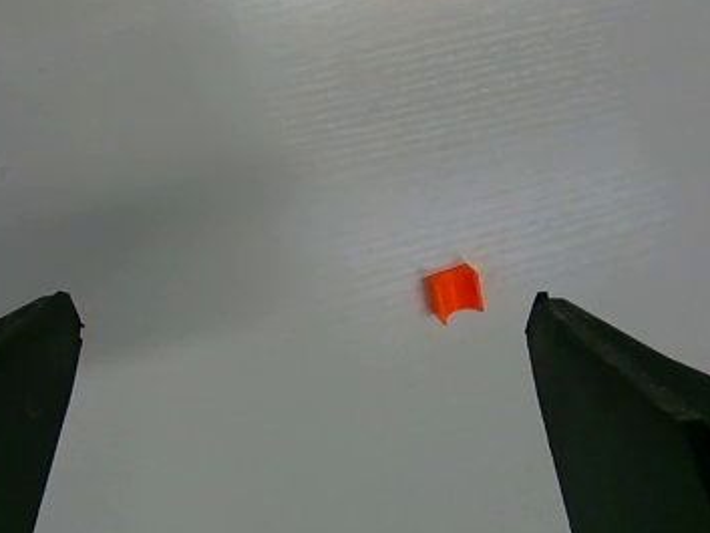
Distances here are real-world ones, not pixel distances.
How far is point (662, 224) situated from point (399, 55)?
125mm

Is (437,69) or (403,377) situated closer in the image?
(437,69)

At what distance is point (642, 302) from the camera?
309 millimetres

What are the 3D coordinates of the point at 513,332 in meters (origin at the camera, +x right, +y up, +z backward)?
(0.059, -0.024, -0.297)

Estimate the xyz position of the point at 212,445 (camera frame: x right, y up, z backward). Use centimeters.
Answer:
(-5.0, -6.2, -27.8)

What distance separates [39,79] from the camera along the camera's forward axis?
0.216 meters

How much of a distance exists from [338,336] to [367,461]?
5.5 cm

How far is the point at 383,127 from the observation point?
25.1 cm

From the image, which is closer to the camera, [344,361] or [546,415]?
[546,415]

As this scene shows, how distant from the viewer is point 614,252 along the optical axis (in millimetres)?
296

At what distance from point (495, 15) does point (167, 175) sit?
115mm

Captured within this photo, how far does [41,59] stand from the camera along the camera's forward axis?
214 mm

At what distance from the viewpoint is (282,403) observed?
0.280 meters

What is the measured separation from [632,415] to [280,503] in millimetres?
215

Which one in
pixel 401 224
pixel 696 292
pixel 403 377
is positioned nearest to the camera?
pixel 401 224

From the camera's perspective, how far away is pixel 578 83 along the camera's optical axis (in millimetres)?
265

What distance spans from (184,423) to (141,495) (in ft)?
0.103

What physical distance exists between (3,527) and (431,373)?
0.192 metres

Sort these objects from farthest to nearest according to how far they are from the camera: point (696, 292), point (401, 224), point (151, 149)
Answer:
point (696, 292) → point (401, 224) → point (151, 149)

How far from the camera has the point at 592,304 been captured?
302 mm

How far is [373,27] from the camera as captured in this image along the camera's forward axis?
0.780ft

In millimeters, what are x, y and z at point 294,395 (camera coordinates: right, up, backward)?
(-21, -45, -280)
